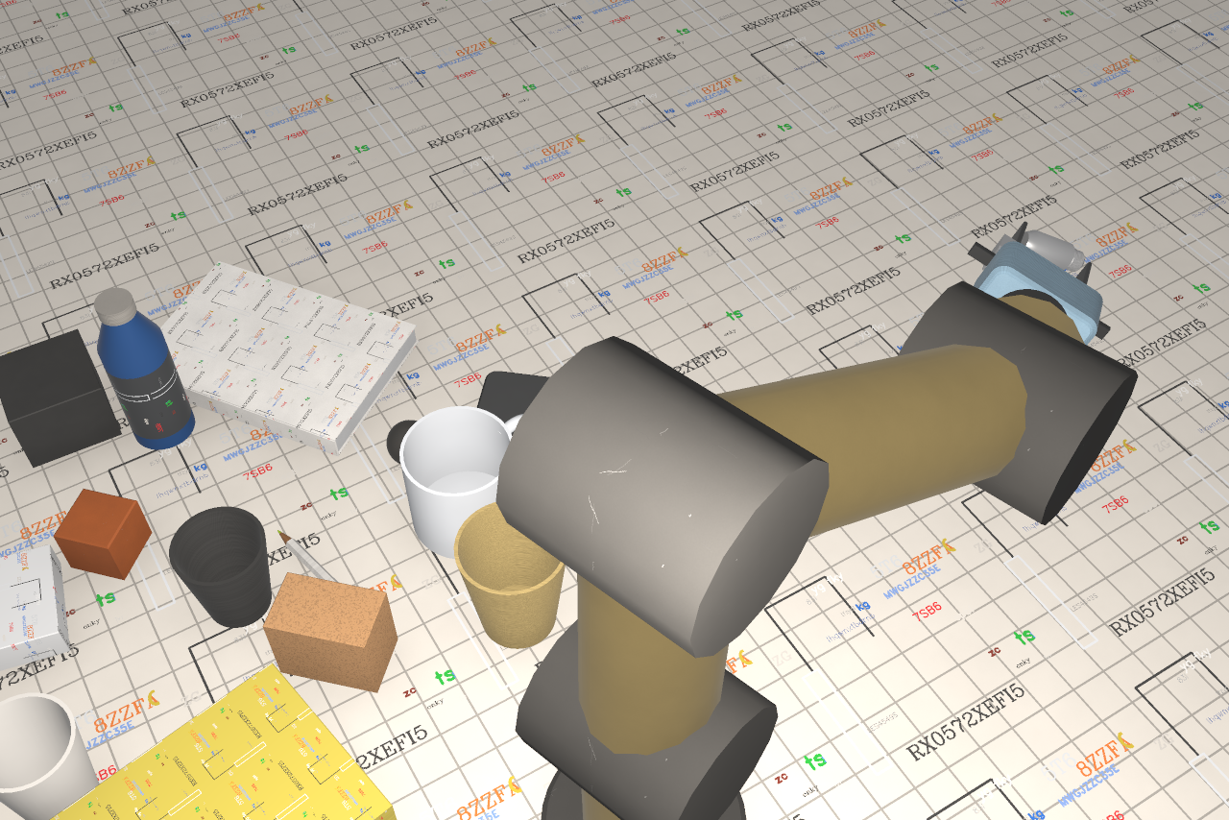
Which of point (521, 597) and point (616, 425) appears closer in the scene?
point (616, 425)

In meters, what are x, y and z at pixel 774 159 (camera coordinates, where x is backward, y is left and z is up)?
(-1.433, -0.169, 0.264)

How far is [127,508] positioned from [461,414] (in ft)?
0.910

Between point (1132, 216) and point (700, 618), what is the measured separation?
962 millimetres

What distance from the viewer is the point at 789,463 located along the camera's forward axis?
1.973ft

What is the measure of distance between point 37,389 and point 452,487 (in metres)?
0.360

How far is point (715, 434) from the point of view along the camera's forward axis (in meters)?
0.607

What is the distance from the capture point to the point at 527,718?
80.8 cm

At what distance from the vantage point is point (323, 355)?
1.229m

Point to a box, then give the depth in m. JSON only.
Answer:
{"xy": [55, 398], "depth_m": 1.143}

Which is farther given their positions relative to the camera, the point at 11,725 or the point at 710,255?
the point at 710,255

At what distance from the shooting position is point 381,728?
101.9 cm

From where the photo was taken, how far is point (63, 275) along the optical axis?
1326 mm

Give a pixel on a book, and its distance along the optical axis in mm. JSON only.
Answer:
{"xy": [284, 355], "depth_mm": 1229}

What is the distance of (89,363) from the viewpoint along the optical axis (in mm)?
1168

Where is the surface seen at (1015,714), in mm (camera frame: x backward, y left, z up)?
(-1025, -303, -230)

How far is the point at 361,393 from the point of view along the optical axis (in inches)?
47.25

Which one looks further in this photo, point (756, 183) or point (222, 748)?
point (756, 183)

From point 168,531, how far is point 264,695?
22.7 centimetres
